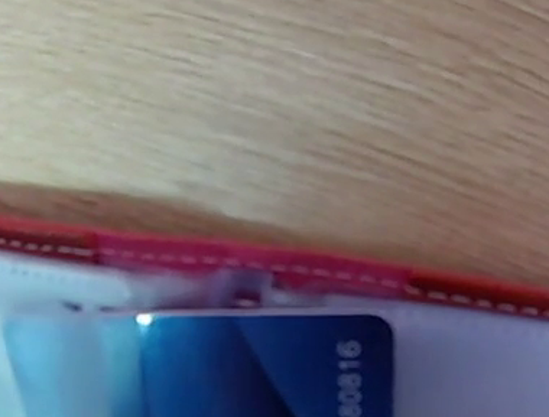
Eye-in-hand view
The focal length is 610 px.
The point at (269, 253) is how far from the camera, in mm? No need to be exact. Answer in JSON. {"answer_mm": 78}
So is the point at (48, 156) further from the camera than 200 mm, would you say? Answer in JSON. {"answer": false}
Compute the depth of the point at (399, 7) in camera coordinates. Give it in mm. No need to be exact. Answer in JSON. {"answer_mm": 69}
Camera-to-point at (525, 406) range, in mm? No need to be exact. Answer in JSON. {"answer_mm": 71}
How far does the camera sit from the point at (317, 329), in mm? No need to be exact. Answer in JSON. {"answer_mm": 73}
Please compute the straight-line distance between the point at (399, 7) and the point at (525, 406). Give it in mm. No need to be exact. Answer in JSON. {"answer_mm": 52}
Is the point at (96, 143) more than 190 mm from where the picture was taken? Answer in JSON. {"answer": false}
